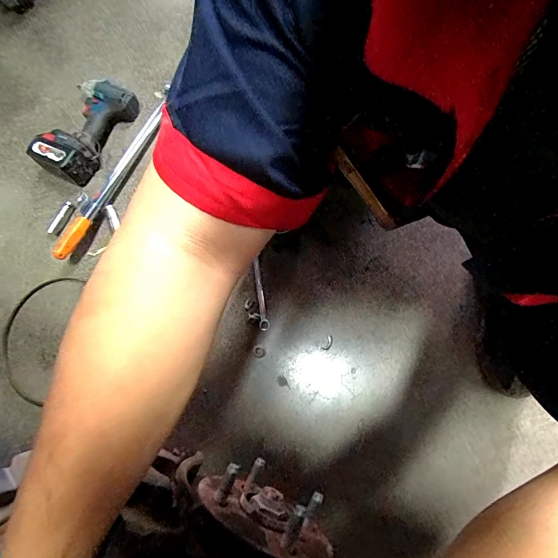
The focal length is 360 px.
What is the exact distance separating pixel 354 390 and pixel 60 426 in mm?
565

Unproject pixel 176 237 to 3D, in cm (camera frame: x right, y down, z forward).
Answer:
(-6.3, -2.5, 21.9)

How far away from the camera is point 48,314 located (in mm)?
746

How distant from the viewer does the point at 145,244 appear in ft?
0.71

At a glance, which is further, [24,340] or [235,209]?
[24,340]

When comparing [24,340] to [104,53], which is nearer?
[24,340]

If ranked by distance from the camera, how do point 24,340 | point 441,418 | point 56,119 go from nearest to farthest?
point 441,418
point 24,340
point 56,119

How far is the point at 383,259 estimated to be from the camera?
2.424 ft

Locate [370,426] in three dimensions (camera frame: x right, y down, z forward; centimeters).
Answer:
(17.0, 27.5, 66.4)

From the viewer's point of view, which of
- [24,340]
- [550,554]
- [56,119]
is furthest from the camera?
[56,119]

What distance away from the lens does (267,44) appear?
174 mm

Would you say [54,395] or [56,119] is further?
[56,119]

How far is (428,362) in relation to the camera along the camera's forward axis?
68.2 cm

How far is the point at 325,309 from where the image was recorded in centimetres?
72.1

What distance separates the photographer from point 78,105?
0.87 m

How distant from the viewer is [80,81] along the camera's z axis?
0.85 metres

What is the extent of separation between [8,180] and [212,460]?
2.540 feet

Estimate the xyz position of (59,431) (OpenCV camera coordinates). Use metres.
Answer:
(-0.126, 0.088, 0.205)

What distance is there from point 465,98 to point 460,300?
0.61 m

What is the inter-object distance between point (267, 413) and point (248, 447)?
7.0cm

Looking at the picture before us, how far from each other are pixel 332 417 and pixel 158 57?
0.91 metres

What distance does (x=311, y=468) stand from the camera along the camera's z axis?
2.136 ft

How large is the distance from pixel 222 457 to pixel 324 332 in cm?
30.0
